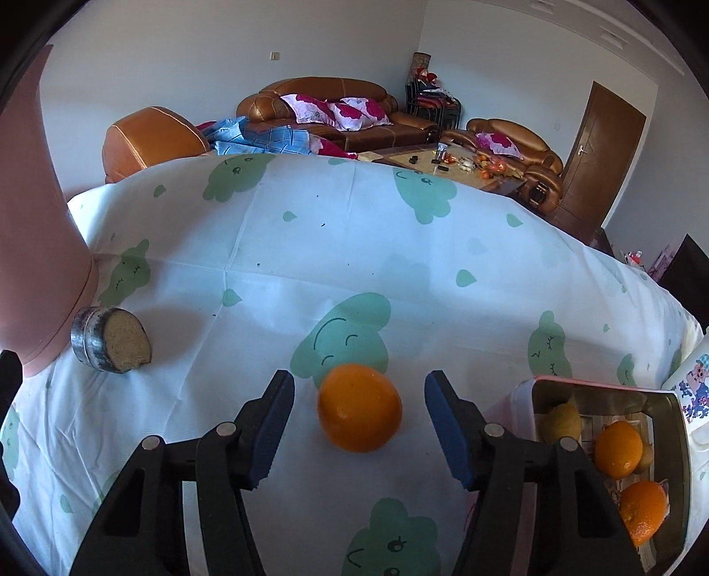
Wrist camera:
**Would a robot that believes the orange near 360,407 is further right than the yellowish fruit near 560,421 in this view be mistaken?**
yes

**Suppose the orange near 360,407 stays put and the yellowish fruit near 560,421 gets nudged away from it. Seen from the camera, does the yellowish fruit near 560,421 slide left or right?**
right

